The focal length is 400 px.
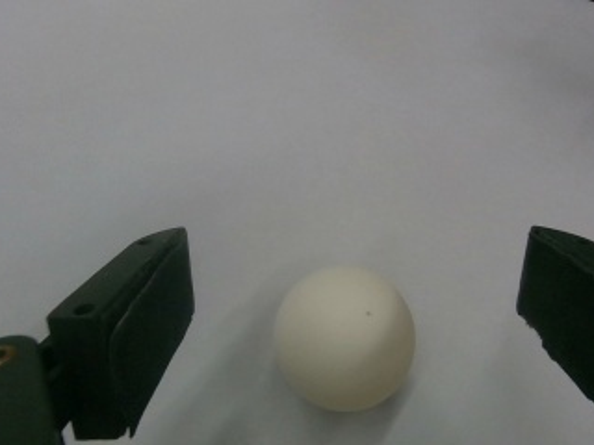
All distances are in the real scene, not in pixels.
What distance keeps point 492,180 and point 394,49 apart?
12.7cm

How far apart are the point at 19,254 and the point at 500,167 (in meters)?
0.22

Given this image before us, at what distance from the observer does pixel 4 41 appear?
224 mm

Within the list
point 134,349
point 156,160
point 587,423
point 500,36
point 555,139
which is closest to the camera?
point 134,349

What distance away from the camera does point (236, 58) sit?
242mm

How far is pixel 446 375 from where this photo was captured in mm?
133

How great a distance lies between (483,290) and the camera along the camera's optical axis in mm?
156

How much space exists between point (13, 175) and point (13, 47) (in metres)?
0.10

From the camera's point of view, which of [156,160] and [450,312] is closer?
[450,312]

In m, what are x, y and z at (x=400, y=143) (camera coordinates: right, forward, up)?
(0.054, 0.209, 0.041)

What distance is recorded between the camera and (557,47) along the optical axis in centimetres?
31.1

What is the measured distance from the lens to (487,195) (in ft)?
0.63

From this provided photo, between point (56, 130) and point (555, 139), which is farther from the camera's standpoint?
point (555, 139)

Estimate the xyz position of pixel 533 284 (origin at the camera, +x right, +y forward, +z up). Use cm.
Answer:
(5.3, 8.8, -1.4)

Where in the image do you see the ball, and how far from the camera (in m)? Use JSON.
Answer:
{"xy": [344, 338], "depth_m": 0.099}

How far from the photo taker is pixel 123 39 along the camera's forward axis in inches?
9.41

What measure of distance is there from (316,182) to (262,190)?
25mm

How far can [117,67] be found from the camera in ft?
0.72
